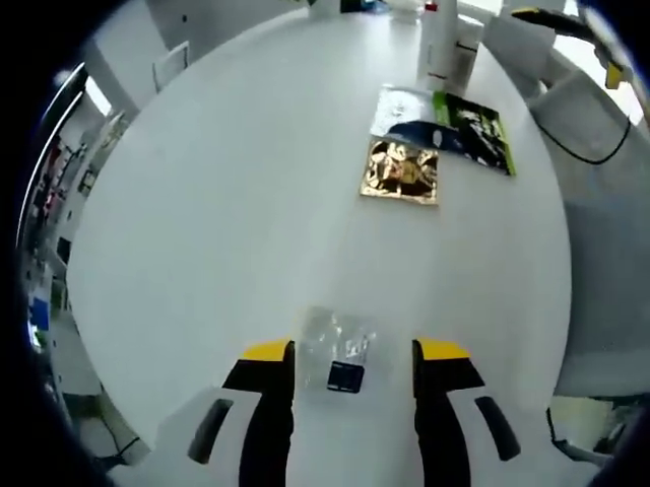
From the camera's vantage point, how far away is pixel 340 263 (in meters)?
0.15

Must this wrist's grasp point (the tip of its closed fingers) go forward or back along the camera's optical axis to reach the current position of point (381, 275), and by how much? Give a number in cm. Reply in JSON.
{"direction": "forward", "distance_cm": 2.1}

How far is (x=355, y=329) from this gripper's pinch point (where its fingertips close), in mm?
15

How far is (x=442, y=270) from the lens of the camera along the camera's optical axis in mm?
143

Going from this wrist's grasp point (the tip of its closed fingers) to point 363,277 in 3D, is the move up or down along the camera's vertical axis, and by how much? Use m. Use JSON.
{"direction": "up", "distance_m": 0.032}

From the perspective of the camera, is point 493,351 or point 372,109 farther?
point 372,109

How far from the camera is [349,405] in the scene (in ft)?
0.39

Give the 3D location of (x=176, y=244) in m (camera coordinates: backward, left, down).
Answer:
(-0.170, 0.173, -0.006)

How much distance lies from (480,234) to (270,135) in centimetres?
22.7

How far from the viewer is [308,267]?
0.497 ft

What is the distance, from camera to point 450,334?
12.8 centimetres

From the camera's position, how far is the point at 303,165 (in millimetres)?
181

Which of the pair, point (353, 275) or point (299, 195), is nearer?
point (353, 275)

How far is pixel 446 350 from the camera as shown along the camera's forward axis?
81 mm

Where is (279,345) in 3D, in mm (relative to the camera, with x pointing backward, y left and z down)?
(-96, 33, 47)

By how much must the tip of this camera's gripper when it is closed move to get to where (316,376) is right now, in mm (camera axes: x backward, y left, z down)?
(-3, 17, 35)

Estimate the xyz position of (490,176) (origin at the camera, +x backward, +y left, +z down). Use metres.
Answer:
(-0.164, -0.138, -0.071)

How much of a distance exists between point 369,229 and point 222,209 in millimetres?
135

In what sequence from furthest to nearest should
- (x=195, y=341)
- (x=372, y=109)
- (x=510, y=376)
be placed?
(x=372, y=109) > (x=195, y=341) > (x=510, y=376)

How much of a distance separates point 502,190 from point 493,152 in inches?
1.92

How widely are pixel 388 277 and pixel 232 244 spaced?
0.420 ft

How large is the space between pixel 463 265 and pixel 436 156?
103mm

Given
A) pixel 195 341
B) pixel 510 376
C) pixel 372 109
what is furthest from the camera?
pixel 372 109

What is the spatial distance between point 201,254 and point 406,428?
0.22 metres

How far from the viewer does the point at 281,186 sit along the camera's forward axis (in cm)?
17.6

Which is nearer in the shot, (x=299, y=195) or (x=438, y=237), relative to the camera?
(x=438, y=237)

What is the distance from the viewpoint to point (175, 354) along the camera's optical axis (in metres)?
0.14
